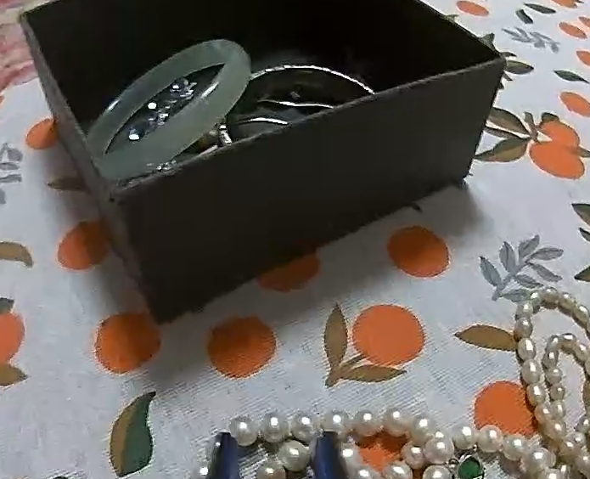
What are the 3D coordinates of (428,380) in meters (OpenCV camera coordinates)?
(0.039, 0.040, 0.144)

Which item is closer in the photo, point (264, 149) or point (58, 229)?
point (264, 149)

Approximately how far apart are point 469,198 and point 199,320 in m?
0.110

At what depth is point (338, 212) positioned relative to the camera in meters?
0.163

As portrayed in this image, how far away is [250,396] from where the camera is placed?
139 millimetres

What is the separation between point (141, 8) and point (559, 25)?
27.2 cm

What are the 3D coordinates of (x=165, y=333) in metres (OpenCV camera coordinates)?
(-0.039, 0.028, 0.151)

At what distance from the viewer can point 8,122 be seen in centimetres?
21.8

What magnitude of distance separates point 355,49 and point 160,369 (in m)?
0.156

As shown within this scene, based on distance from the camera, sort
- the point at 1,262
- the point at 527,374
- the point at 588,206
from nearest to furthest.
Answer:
the point at 527,374
the point at 1,262
the point at 588,206

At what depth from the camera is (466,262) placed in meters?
0.172

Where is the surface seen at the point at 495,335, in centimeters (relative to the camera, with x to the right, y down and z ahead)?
(6.3, 2.8, 15.4)

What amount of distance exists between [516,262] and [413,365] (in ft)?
0.193

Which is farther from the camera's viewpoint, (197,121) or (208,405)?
(197,121)

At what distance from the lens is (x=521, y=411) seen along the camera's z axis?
0.138 metres

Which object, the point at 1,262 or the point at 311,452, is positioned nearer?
the point at 311,452

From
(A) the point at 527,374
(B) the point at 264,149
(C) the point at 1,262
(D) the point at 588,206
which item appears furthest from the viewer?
(D) the point at 588,206

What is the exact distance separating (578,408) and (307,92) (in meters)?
0.144

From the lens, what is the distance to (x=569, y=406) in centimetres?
13.9

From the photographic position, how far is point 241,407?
0.450 ft

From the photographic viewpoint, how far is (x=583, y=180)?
0.670 feet

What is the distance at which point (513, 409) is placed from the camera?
138mm

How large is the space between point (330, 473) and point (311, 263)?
80 mm
